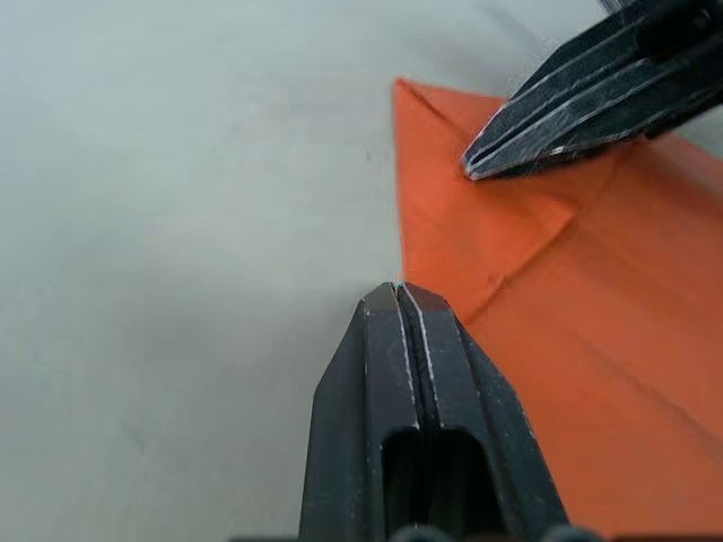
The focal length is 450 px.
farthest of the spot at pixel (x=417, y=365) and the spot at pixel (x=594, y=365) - the spot at pixel (x=594, y=365)
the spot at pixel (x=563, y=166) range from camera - 129 mm
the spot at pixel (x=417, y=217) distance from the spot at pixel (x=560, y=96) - 49 mm
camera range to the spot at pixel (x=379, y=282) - 106 mm
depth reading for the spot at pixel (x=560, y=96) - 115 mm
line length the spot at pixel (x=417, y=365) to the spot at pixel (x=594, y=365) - 60 mm
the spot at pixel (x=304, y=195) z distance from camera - 114 mm
